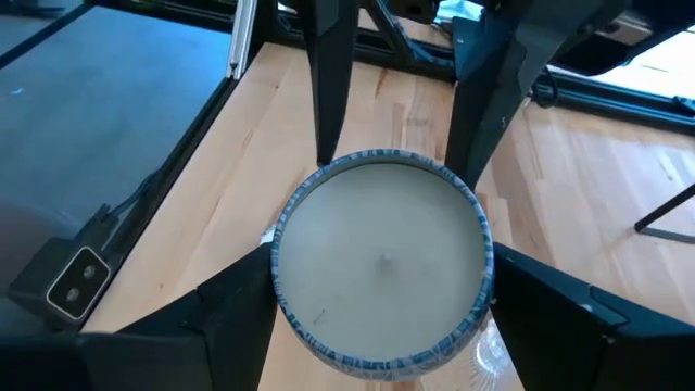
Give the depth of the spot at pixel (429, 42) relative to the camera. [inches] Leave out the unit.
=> 23.2
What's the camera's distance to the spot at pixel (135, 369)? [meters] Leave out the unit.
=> 0.043
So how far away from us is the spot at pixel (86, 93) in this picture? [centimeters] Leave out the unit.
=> 160.6
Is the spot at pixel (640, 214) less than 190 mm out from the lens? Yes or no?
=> no
